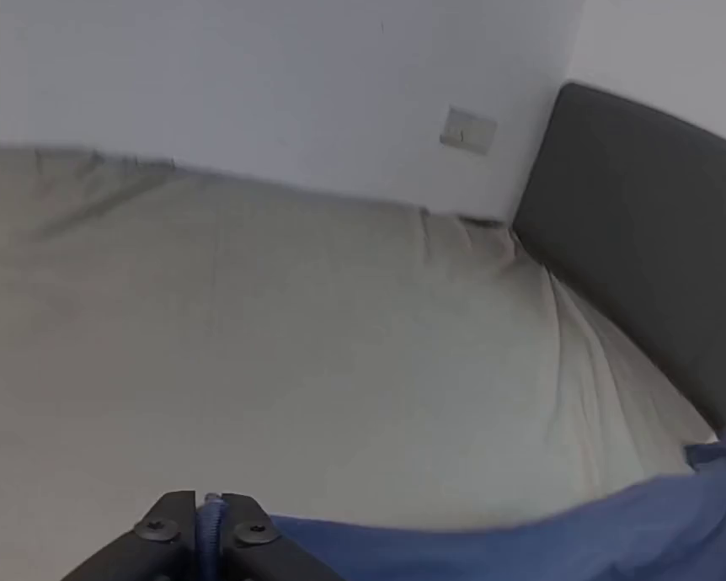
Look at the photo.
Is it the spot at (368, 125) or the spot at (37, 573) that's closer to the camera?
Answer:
spot at (37, 573)
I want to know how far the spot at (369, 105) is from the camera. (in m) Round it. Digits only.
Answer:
1.2
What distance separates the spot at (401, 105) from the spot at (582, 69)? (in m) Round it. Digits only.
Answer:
0.6
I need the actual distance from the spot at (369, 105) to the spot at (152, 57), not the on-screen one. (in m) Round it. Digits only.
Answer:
0.6
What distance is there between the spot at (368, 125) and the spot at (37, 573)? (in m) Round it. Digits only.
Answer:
1.2
